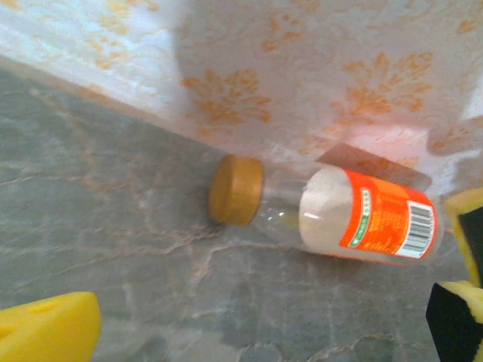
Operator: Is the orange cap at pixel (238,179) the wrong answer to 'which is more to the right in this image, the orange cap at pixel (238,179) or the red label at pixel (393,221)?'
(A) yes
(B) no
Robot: (A) yes
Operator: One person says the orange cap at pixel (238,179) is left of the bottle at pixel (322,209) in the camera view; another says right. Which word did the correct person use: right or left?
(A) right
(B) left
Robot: (B) left
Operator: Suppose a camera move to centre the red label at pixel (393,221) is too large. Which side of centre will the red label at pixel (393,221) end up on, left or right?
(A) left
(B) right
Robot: (A) left
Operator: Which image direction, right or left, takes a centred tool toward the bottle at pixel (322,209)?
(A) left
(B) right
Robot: (B) right
